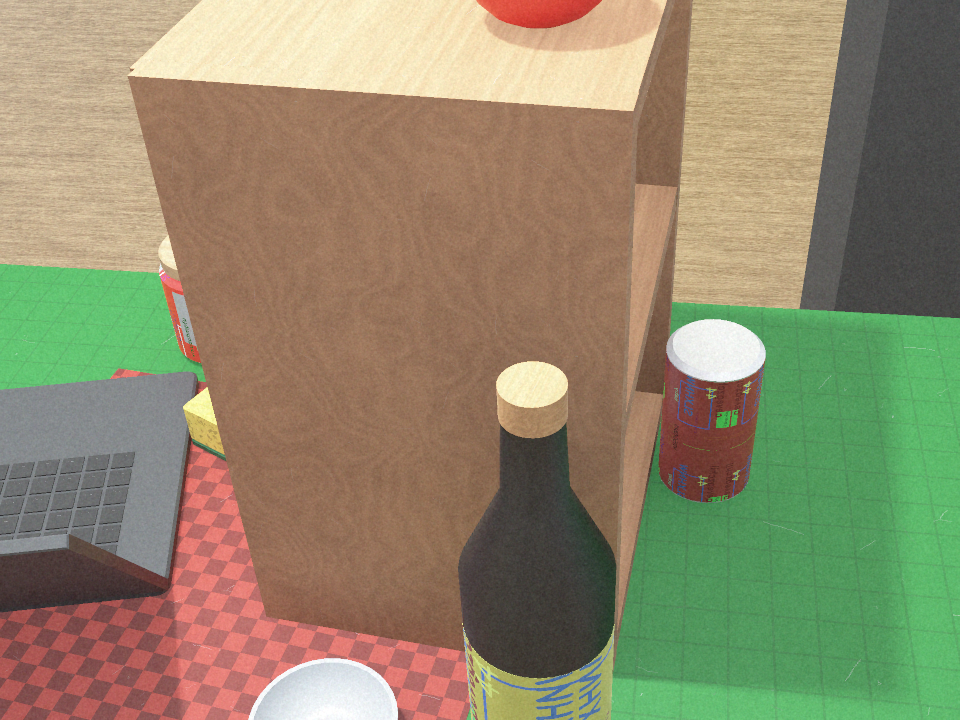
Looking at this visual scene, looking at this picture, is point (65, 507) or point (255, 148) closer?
point (255, 148)

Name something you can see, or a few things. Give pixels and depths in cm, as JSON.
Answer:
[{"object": "can", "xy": [710, 409], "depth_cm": 78.1}]

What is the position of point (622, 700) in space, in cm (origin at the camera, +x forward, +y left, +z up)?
(71.8, -8.7, -20.9)

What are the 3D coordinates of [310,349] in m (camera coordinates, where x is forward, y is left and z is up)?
(0.616, 0.089, 0.006)

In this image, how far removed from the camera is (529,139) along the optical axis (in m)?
0.506

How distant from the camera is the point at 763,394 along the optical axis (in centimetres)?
93.0

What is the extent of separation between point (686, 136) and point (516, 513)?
2.793m

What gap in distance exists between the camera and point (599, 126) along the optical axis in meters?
0.494

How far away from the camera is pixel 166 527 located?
0.833 metres

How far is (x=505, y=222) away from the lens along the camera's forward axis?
536 millimetres

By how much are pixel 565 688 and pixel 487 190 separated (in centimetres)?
24.0

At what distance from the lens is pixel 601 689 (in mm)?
586

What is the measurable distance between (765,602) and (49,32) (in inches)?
148.97

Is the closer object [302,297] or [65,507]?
[302,297]

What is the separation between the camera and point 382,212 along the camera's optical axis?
1.802ft

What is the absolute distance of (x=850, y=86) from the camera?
181.5 centimetres

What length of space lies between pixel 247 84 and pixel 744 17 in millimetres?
3514

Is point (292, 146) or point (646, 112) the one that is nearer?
point (292, 146)
